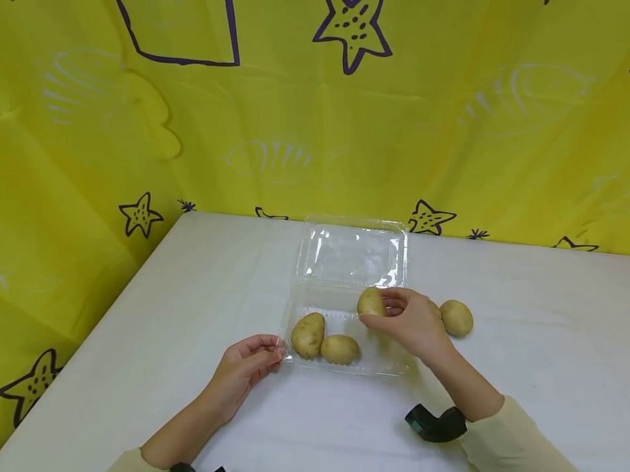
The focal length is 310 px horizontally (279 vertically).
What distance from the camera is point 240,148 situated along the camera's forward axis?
1.728 ft

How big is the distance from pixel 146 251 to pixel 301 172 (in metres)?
0.373

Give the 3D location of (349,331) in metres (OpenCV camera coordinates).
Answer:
(0.053, 0.161, 0.470)

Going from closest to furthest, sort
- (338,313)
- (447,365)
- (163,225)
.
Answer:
(447,365), (338,313), (163,225)

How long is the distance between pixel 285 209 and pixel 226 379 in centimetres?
37.7

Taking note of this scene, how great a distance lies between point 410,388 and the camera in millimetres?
407

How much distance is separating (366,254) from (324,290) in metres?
0.096

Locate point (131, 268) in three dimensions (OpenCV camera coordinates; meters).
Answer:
(-0.347, 0.070, 0.591)

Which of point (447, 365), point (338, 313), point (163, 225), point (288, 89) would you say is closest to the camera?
point (447, 365)

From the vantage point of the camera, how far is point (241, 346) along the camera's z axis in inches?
15.74

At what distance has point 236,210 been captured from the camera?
66.5 cm

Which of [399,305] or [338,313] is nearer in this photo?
[399,305]

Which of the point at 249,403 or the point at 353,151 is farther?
the point at 353,151

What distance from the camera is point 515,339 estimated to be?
1.519 ft

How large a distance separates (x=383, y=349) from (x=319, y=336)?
10.0cm

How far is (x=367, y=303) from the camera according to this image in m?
0.414

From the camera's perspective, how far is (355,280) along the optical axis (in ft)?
1.646

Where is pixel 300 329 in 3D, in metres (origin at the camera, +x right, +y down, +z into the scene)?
(-0.021, 0.147, 0.440)

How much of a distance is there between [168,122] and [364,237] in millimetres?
385

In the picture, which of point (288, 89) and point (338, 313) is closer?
point (288, 89)

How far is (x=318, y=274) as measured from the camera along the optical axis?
0.509m

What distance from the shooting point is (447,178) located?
1.696 ft

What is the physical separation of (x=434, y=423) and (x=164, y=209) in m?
0.629
